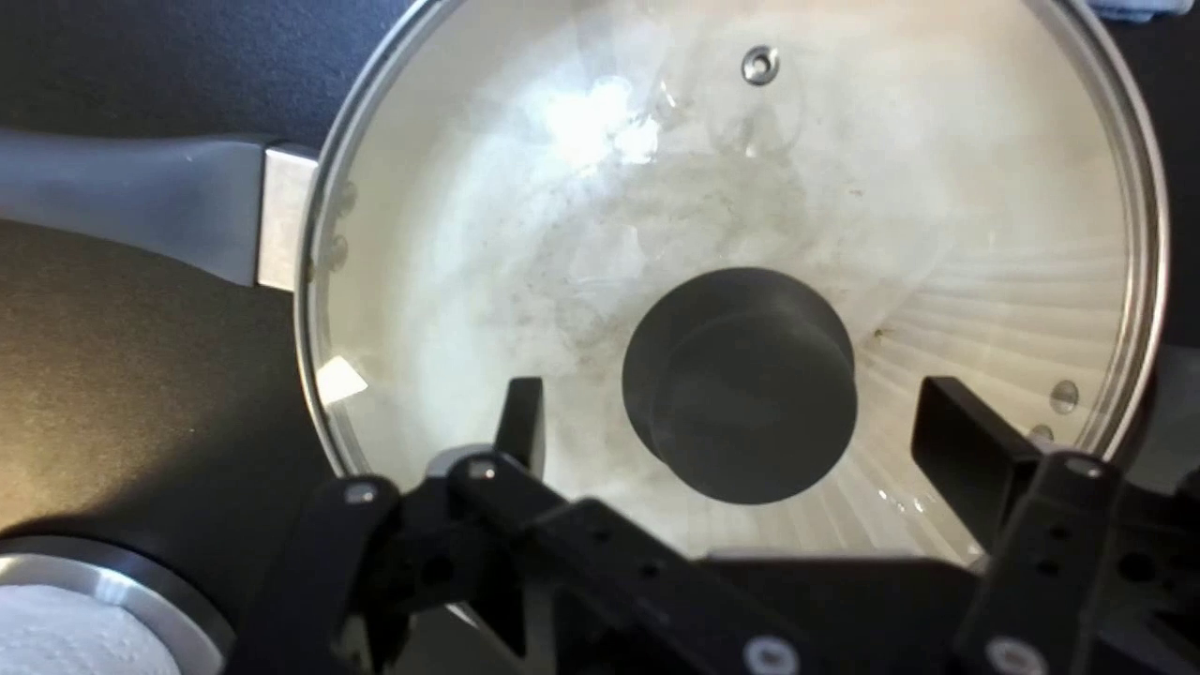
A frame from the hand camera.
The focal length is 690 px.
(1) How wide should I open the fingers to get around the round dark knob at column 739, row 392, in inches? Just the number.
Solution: 2.5
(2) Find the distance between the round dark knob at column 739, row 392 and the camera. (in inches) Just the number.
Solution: 7.1
